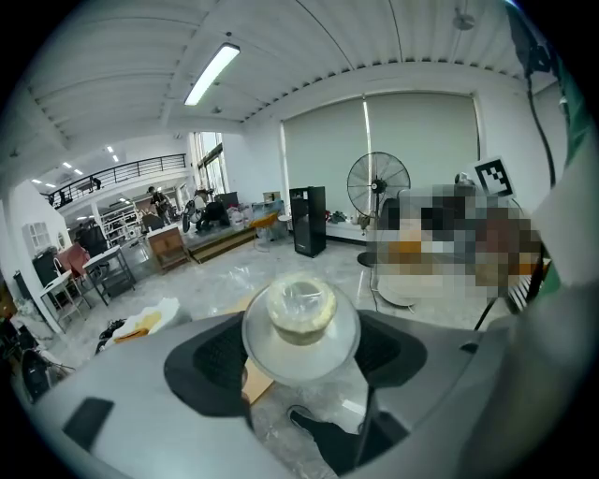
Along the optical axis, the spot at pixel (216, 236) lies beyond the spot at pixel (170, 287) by 5ft.
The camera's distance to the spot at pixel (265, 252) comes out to 9ft.
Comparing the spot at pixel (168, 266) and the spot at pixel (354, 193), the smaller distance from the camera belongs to the spot at pixel (354, 193).
